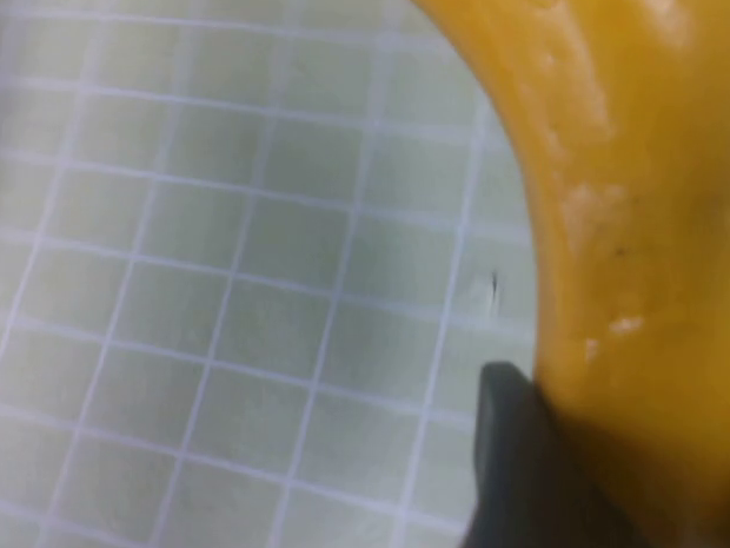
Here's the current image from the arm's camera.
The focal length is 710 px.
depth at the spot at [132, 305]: 308 mm
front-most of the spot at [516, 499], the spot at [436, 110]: The spot at [516, 499]
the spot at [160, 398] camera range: 295 mm
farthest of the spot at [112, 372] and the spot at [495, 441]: The spot at [112, 372]
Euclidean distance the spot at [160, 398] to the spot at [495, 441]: 231 mm
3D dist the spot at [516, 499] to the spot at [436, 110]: 259 mm
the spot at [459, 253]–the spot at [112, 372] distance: 156 mm
